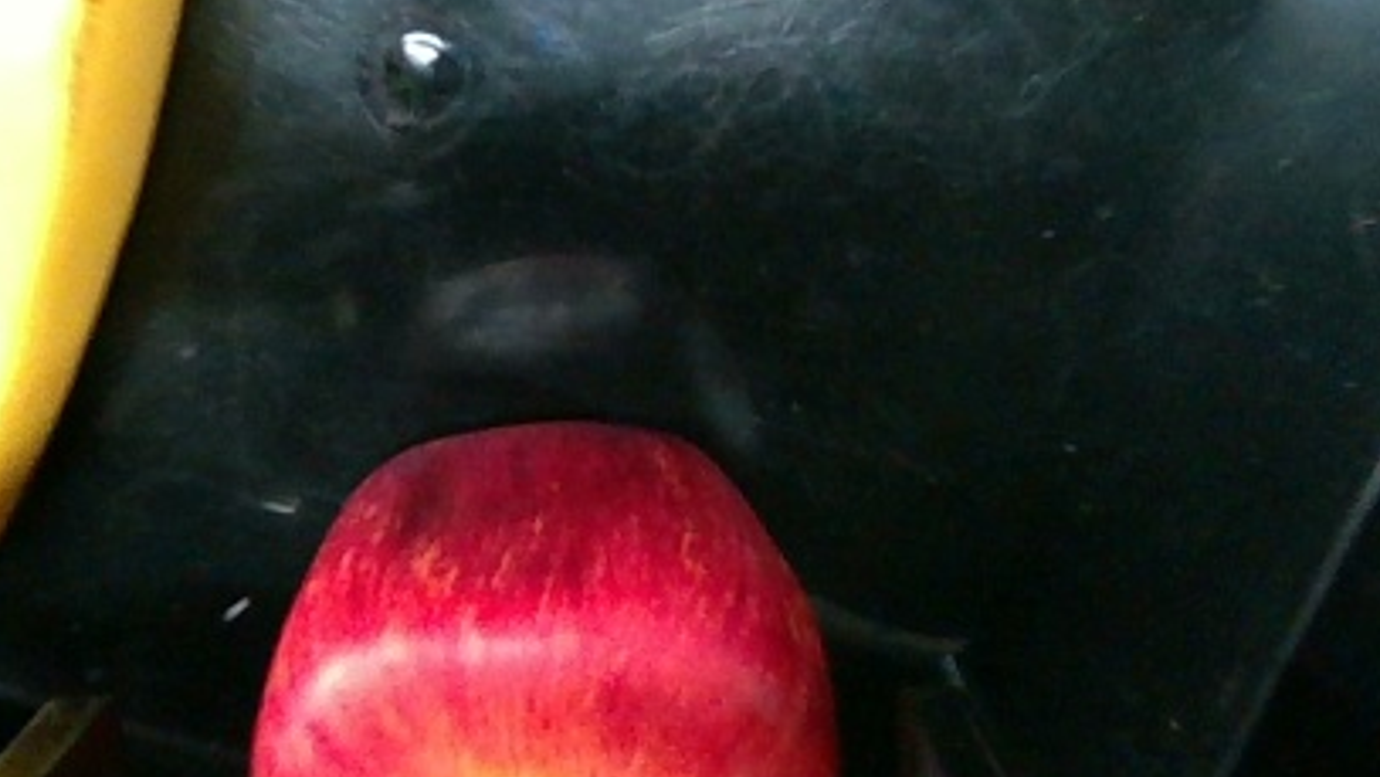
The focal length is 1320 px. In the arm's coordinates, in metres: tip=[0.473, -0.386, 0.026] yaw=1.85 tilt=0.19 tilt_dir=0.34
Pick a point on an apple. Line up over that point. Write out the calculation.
Apple: at (547, 744)
Spot straight below the gripper: (518, 722)
Offset right in the image ≈ 0.005 m
Offset up in the image ≈ 0.022 m
Image right, in the arm's axes = (cos(yaw), sin(yaw)) = (cos(1.85), sin(1.85)) = (-0.276, 0.961)
Image up, in the arm's axes = (-sin(yaw), cos(yaw)) = (-0.961, -0.276)
Move = offset right × image right + offset up × image up = 0.005 × (-0.276, 0.961) + 0.022 × (-0.961, -0.276) = (-0.023, -0.001) m
Target = tip + move = (0.473, -0.386) + (-0.023, -0.001) = (0.450, -0.387) m
Distance to move = √((-0.023)² + (-0.001)²) = 0.023 m
Lined up to begin with (within 0.02 m)? 0.023 ≥ 0.02, so no
